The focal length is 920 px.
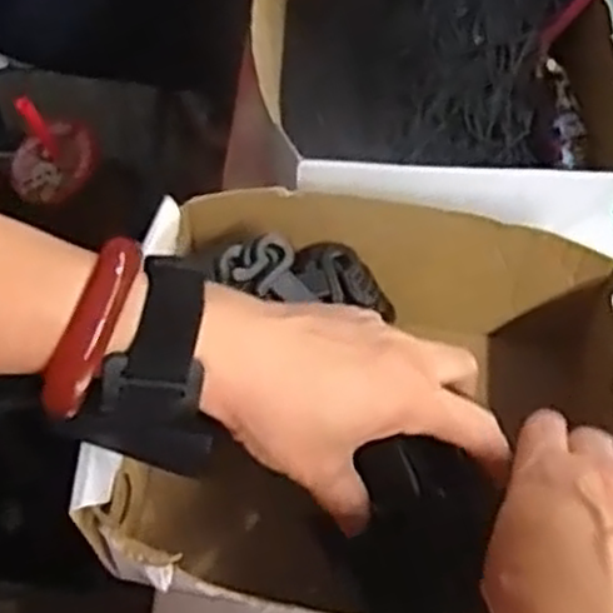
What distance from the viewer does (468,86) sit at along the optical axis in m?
0.542

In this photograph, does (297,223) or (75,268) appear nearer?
(75,268)

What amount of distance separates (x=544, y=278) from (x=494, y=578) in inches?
8.11

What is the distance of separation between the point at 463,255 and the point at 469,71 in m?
0.124

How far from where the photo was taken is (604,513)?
317mm

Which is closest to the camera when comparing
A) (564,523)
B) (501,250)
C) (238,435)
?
(564,523)

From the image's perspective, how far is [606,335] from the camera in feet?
1.549

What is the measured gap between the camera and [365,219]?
1.580 ft

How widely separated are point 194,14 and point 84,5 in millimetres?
103

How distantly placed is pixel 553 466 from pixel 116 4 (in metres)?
0.657

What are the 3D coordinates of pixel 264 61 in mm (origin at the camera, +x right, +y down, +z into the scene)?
(-25, -147, 555)

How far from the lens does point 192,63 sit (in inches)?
36.03

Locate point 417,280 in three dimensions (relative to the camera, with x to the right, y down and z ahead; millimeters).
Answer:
(60, -14, 507)

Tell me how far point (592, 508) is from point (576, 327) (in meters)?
0.182

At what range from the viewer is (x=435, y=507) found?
0.463 m

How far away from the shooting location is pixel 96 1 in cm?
84.4

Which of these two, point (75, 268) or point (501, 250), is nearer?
point (75, 268)

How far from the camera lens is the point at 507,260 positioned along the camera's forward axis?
1.581 ft

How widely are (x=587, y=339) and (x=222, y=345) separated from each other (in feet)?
0.745

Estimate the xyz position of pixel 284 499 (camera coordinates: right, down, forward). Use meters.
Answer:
(-0.011, 0.099, 0.473)

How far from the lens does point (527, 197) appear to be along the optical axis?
492 millimetres

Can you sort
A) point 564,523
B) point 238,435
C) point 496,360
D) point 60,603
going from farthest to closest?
point 60,603 → point 496,360 → point 238,435 → point 564,523

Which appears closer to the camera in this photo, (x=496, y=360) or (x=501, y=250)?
(x=501, y=250)
